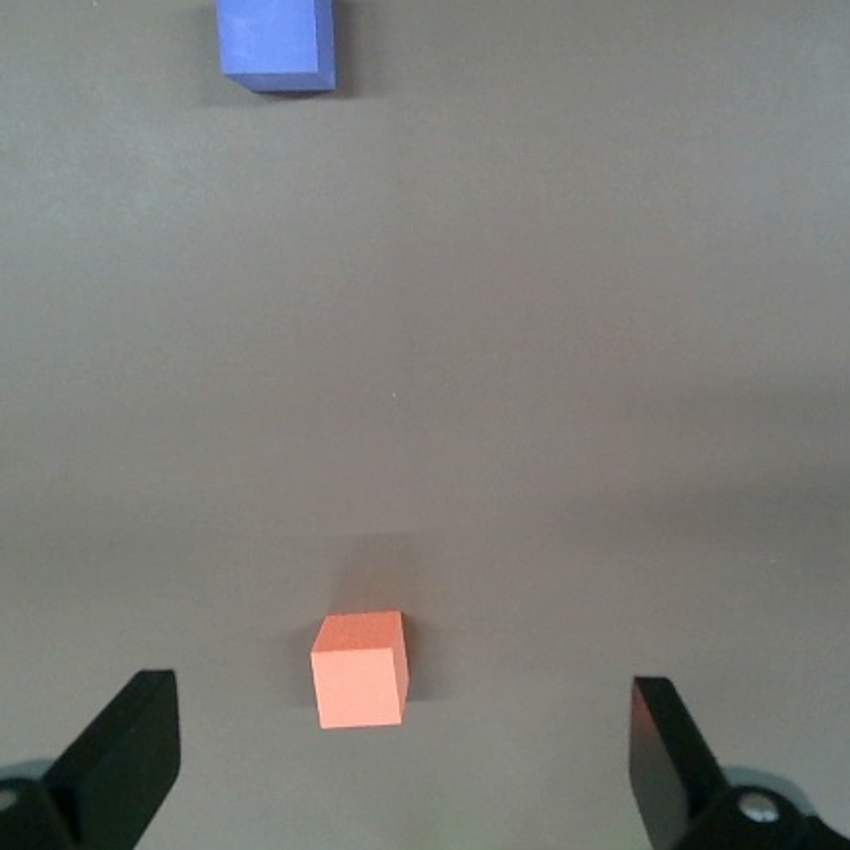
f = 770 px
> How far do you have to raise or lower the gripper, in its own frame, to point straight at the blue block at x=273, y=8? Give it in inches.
up 10.5
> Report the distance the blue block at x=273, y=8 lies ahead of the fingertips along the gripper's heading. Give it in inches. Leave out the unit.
13.0
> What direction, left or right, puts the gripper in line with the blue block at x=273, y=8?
left
